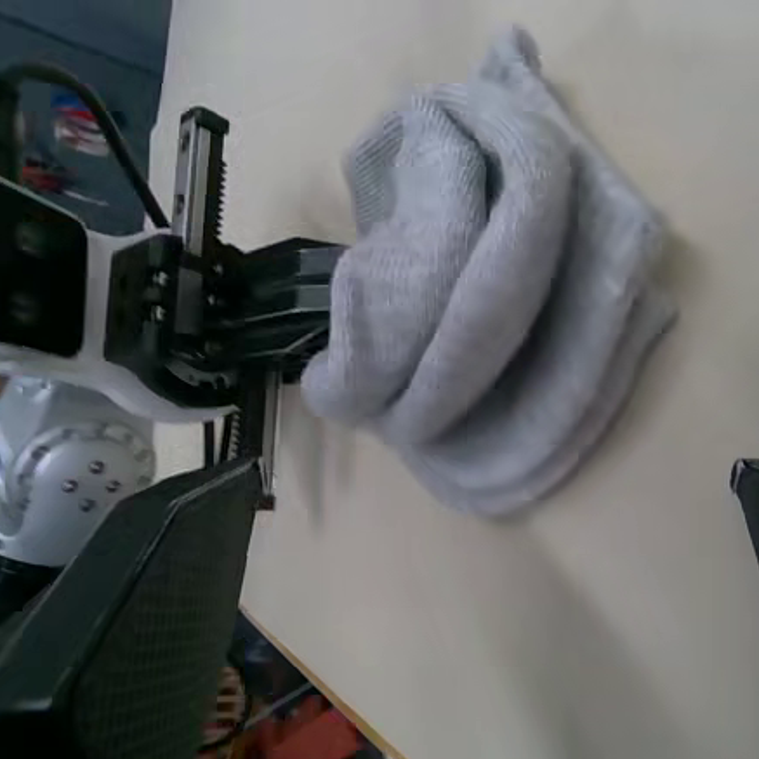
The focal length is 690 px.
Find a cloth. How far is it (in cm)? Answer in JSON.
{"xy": [499, 311], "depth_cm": 11.7}
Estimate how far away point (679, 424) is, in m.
0.12
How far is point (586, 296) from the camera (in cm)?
12.3
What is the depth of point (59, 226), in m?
0.18
